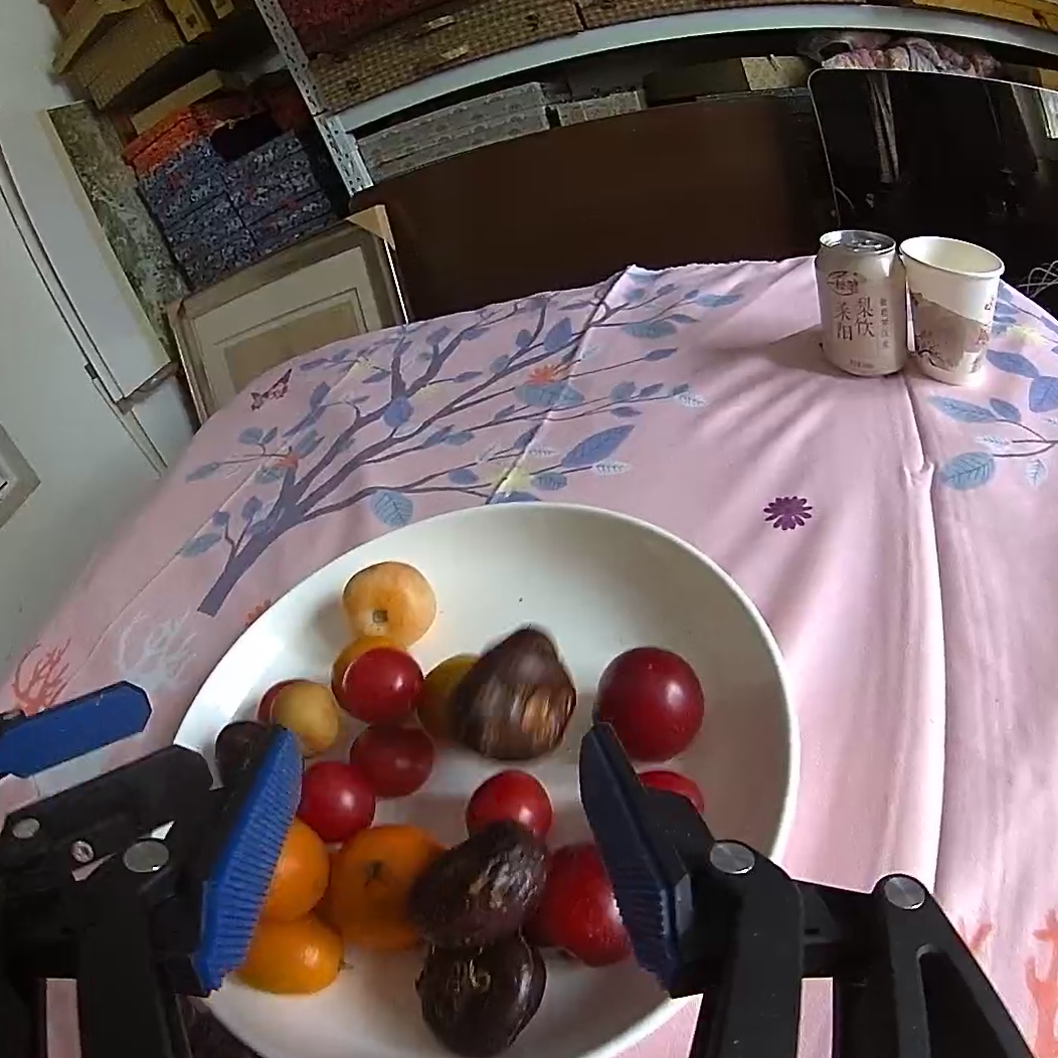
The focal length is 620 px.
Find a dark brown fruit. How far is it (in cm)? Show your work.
Position in the image: (514, 701)
Opposite edges: (454, 730), (567, 674)
Size in pixels = sqrt((567 - 454)^2 + (730 - 674)^2) = 126 px
True size ≈ 4.5 cm
Depth = focal length * true size / size in pixels = 620 * 4.5 / 126 = 22.1 cm
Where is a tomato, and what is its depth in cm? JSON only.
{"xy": [648, 696], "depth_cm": 19.4}
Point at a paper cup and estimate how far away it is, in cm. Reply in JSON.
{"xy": [943, 347], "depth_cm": 27.7}
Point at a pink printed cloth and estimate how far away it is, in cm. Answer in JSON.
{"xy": [916, 560], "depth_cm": 22.3}
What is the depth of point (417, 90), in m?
0.916
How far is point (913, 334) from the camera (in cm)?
30.4
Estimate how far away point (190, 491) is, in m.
0.554
